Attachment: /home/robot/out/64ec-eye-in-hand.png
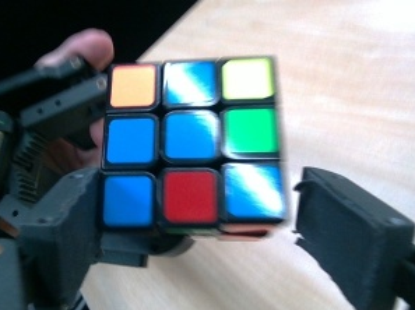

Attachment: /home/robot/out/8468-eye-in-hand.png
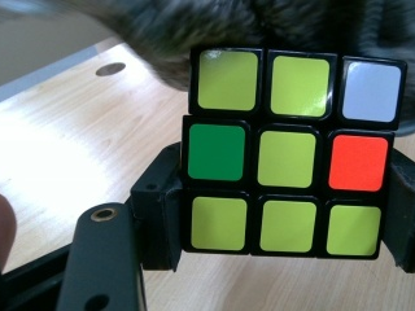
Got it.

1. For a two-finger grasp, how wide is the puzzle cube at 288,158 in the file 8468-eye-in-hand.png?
2.3 inches.
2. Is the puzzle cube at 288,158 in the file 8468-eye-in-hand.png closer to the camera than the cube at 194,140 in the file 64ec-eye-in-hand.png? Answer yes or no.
Yes.
